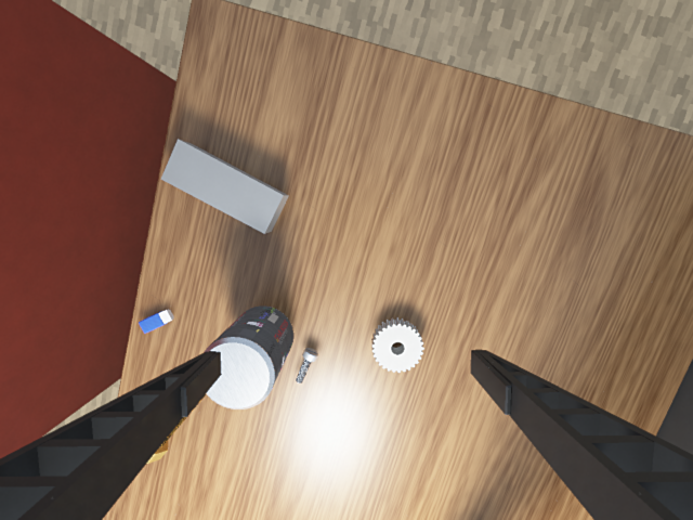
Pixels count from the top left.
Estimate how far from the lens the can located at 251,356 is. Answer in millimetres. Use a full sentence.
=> The z-distance from the camera to the can located at 251,356 is 335 millimetres.
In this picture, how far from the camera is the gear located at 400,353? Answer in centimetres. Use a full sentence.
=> From where the picture was taken, the gear located at 400,353 is about 42.5 centimetres away.
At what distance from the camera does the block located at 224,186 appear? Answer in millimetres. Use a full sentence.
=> The camera sees the block located at 224,186 at a depth of 389 millimetres.
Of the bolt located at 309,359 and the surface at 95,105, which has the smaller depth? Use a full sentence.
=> Of the bolt located at 309,359 and the surface at 95,105, the shallower in depth is the bolt located at 309,359.
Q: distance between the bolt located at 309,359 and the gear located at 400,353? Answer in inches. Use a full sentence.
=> The direct distance between the bolt located at 309,359 and the gear located at 400,353 works out to 4.3 inches.
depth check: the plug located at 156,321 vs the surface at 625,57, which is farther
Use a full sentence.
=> Seen from the camera, of the plug located at 156,321 and the surface at 625,57 the further one is the surface at 625,57.
